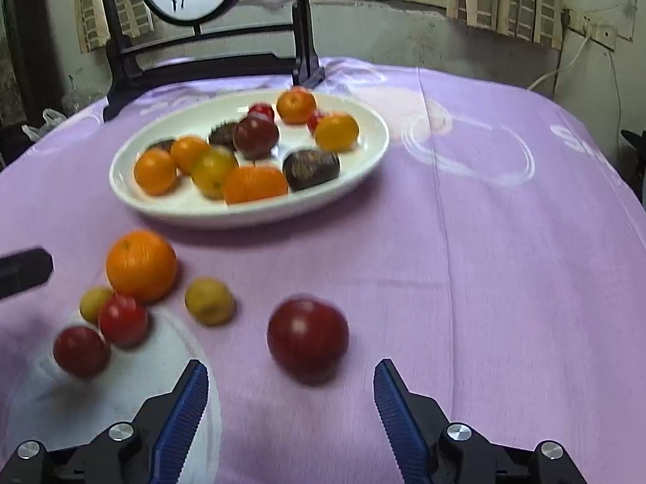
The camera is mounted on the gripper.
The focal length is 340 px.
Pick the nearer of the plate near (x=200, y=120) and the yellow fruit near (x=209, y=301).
The yellow fruit
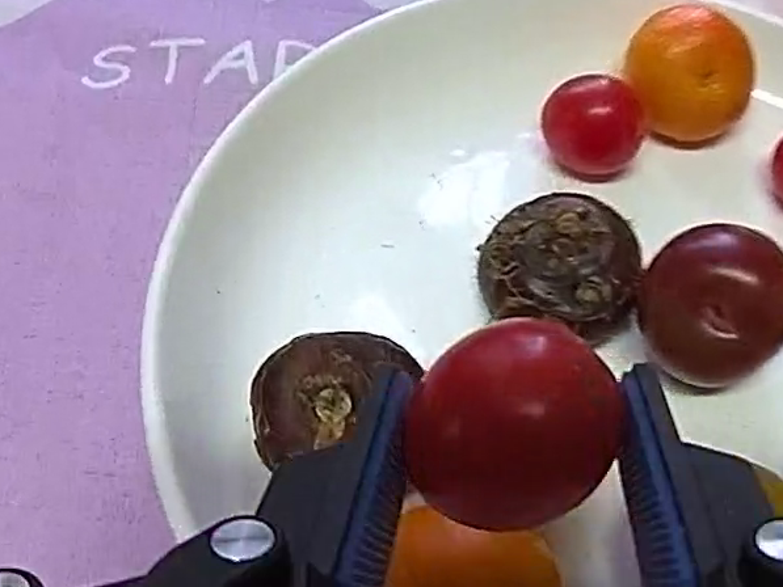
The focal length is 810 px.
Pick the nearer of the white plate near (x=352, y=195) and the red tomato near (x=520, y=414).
The red tomato
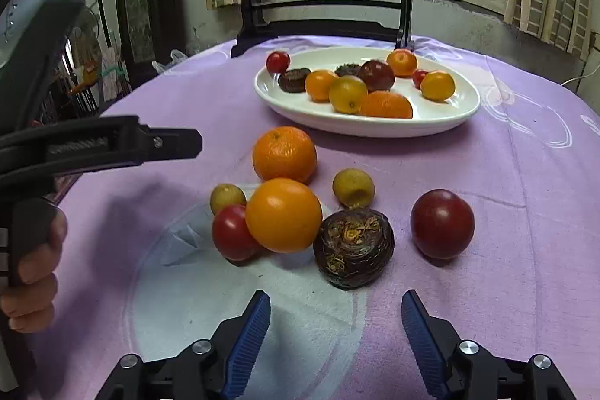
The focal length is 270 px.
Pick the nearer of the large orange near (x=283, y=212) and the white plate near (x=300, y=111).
The large orange
